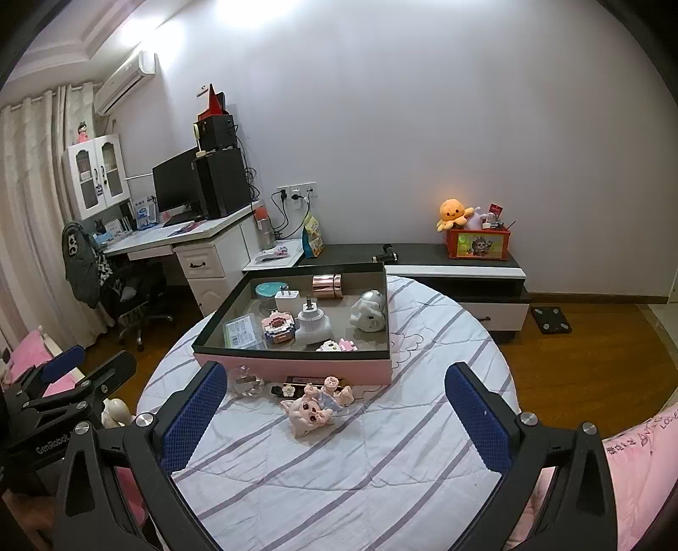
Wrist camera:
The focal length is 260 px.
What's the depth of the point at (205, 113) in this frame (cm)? Close to 105.6 cm.
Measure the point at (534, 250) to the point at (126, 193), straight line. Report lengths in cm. Somewhere around 328.3 cm.
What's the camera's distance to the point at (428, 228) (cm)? I'd estimate 139.4 cm.
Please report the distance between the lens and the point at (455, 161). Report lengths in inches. I'd say 45.7 in.
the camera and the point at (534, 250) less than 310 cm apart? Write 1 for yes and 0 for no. 1
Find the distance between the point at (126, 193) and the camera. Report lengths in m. Looks like 1.751 m.
